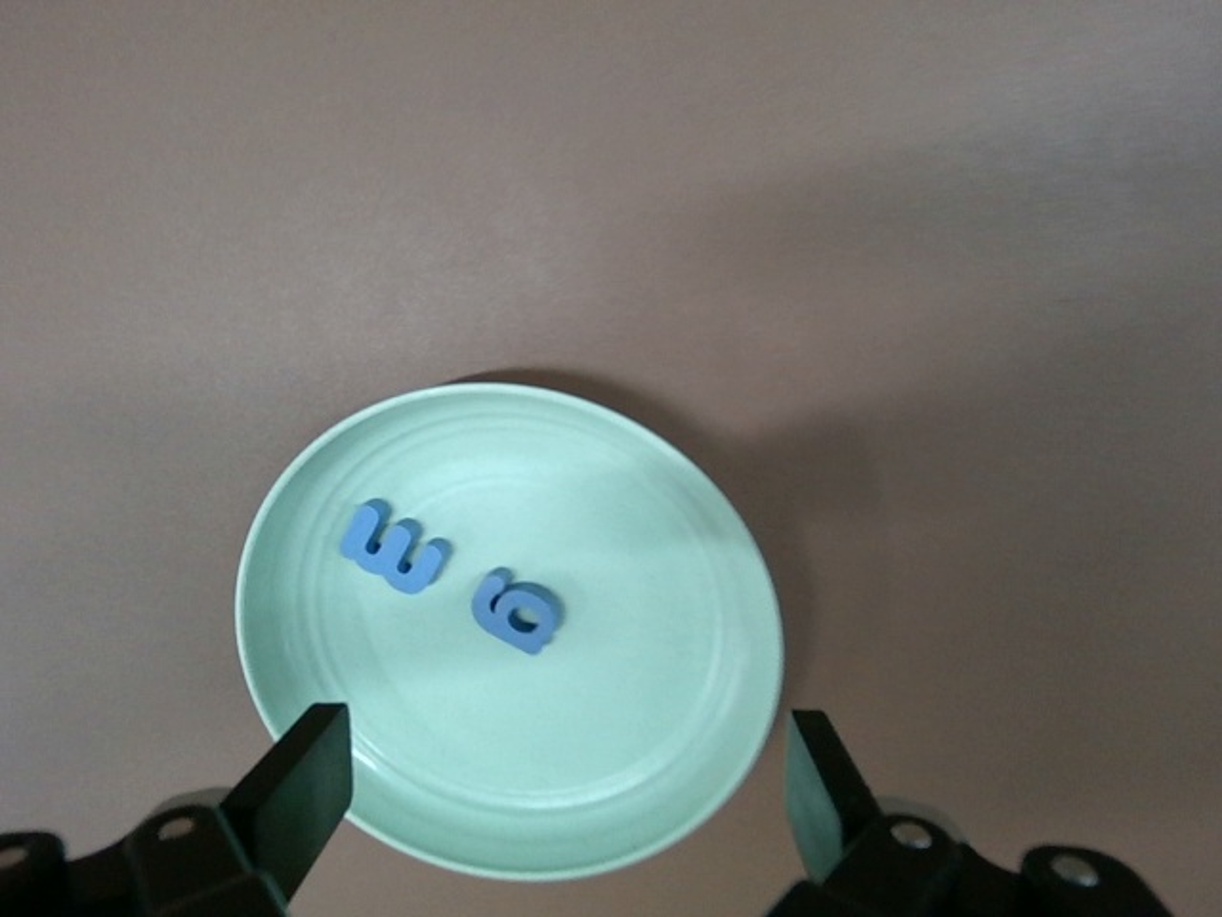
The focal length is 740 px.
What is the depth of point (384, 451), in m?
0.270
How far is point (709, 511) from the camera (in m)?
0.254
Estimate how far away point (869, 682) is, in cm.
28.9
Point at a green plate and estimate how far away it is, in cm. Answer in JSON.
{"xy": [562, 763], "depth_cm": 30.3}
